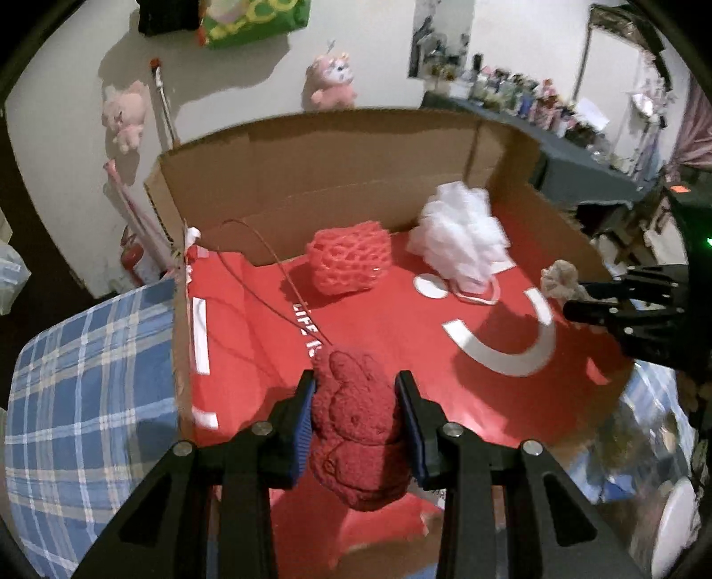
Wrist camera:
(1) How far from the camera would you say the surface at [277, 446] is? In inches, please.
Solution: 2.9 inches
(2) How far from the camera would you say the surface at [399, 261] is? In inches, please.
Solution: 10.3 inches
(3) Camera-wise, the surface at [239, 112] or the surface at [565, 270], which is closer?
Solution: the surface at [565, 270]
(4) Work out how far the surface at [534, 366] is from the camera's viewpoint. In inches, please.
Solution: 7.9 inches
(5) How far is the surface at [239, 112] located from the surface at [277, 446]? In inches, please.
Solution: 42.9 inches
